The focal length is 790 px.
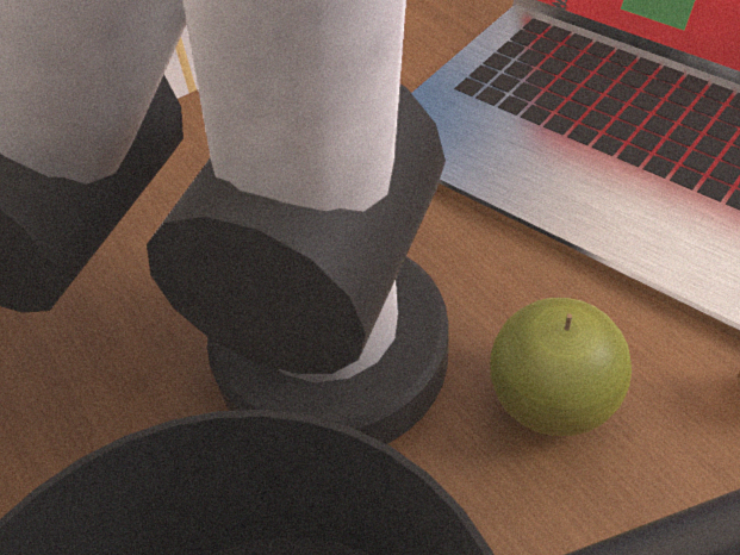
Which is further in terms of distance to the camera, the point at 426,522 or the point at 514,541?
the point at 514,541

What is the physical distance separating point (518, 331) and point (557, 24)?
0.345m

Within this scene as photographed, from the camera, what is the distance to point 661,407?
16.49 inches

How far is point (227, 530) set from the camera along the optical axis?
0.373 metres

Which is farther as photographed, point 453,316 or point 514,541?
point 453,316

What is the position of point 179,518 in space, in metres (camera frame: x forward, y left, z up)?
(0.351, 0.083, -0.106)

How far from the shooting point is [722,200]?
496 millimetres

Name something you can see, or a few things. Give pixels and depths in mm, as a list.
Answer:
- laptop [695,133]: 536 mm

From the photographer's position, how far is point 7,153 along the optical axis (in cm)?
31.9

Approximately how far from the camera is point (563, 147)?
539 mm

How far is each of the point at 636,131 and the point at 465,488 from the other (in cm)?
28.8

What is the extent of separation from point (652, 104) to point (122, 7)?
0.413 metres

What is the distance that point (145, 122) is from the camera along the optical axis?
376 millimetres

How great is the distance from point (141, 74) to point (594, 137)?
34.2 cm

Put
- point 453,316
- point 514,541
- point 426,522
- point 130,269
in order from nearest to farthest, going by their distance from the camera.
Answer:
point 426,522
point 514,541
point 453,316
point 130,269

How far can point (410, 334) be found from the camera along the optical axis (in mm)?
420

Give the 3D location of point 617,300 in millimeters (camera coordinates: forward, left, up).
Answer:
(467, -148, -14)

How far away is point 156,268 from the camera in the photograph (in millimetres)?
342
